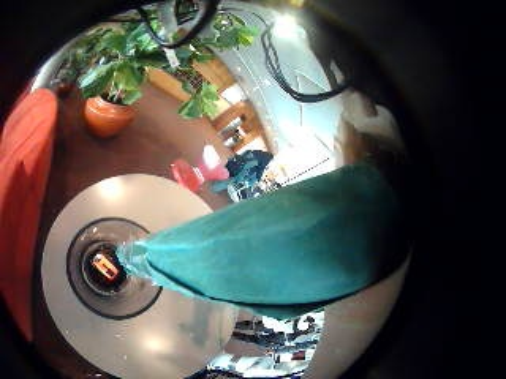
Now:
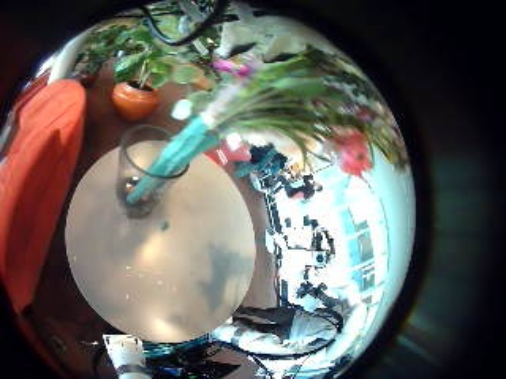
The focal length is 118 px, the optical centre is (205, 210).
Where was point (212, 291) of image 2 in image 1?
[199, 328]
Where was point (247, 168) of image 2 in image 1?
[224, 183]
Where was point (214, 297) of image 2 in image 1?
[203, 336]
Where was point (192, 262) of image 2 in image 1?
[177, 313]
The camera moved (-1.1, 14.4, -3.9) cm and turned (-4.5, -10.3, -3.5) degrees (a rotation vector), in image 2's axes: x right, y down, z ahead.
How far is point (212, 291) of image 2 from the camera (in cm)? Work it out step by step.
Match in image 1: (199, 328)
Lens distortion: too large to triangulate
Depth ≈ 42.1 cm
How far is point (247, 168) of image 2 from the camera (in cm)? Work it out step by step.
Match in image 1: (224, 183)
Lens distortion: small
Corrected for the turn = (224, 183) rotated by (4.5, 10.3, 3.5) degrees = (249, 173)
Disparity in y = 173 - 168 = 5 px, too small to triangulate
Depth ≈ 240.8 cm
